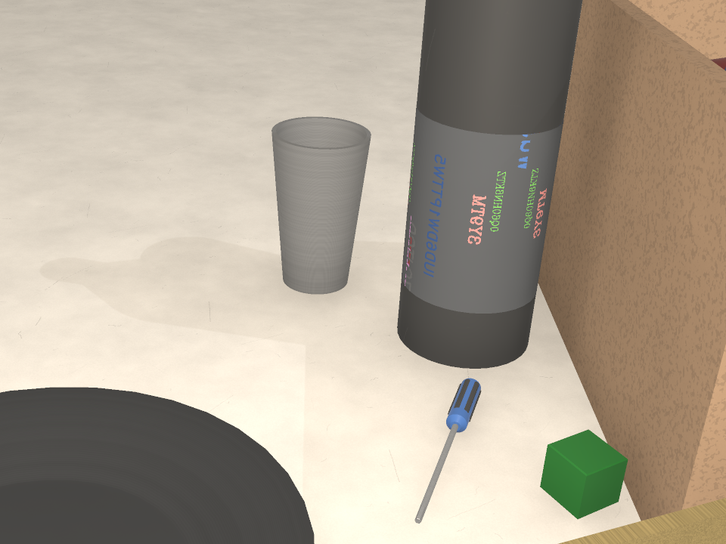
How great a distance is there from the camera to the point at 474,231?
574mm

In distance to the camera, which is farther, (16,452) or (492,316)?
(492,316)

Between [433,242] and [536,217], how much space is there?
6.3 centimetres

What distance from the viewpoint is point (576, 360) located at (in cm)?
62.2

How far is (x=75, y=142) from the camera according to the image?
93.8 centimetres

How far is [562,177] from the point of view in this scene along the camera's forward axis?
0.672m

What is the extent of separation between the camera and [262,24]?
55.95 inches

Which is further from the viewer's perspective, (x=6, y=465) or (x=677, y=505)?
(x=6, y=465)

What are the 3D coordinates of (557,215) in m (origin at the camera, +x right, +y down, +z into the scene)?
(0.136, -0.039, 0.680)

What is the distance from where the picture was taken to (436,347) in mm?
616

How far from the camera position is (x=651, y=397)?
48.8 centimetres

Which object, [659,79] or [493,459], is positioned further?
[493,459]

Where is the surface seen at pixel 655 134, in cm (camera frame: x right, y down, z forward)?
(14.8, -7.0, 49.6)

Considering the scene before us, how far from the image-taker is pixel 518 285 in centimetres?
59.8

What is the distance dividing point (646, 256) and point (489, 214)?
10.1 centimetres

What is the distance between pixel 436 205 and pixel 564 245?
0.410ft

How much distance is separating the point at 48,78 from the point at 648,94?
0.805 m
